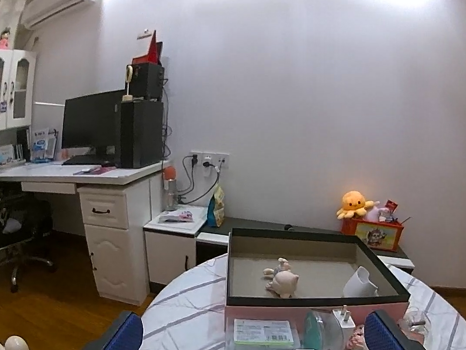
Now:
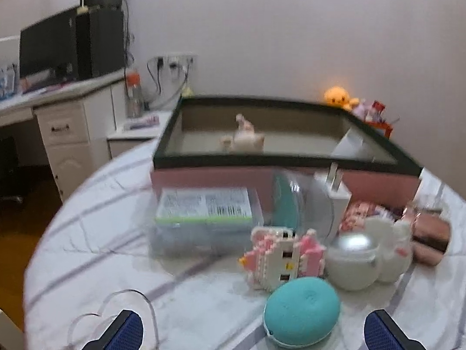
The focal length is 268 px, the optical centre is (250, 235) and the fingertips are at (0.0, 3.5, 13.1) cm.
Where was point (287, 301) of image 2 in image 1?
out of view
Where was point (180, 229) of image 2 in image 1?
[249, 349]
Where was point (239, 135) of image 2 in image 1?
[280, 274]
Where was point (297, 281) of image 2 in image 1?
out of view
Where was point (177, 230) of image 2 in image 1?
[247, 349]
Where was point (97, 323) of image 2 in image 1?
out of view
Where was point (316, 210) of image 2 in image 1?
[332, 335]
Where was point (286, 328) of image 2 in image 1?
out of view
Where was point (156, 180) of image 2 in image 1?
[229, 312]
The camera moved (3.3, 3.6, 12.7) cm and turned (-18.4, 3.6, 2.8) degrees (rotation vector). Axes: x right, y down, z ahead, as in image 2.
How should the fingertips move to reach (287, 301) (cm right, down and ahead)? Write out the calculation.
In image 1: out of view, so can't triangulate
Depth ~ 14.7 cm
Right of the camera = (x - centre x) * depth / focal length = (287 - 250) * 14.7 / 268 = 2.0 cm
Down from the camera = (y - centre y) * depth / focal length = (301 - 235) * 14.7 / 268 = 3.6 cm
Offset = (right, down, depth) - fingertips = (2.0, 3.6, 14.7) - (0.0, 3.5, 13.1) = (2.0, 0.1, 1.6) cm
Between the fingers? maybe
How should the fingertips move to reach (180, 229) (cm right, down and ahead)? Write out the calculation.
In image 1: (249, 349)
Lens distortion: small
Corrected for the turn = (249, 349) rotated by (18.4, -3.6, -2.8) degrees = (236, 257)
Disparity in x = 236 - 180 = 56 px
Pixels from centre = 236 - 250 = -14 px
Depth = (focal length * move right - pixels from centre * move ahead) / disparity = (268 * 3.3 - (-14) * 12.7) / 56 = (884.4 - (-177.8)) / 56 = 1062.2 / 56 = 19.0 cm
Right of the camera = (x - centre x) * depth / focal length = (180 - 250) * 19.0 / 268 = -5.0 cm
Down from the camera = (y - centre y) * depth / focal length = (229 - 235) * 19.0 / 268 = -0.4 cm
Offset = (right, down, depth) - fingertips = (-5.0, -0.4, 19.0) - (0.0, 3.5, 13.1) = (-5.0, -3.9, 5.9) cm
Between the fingers? no
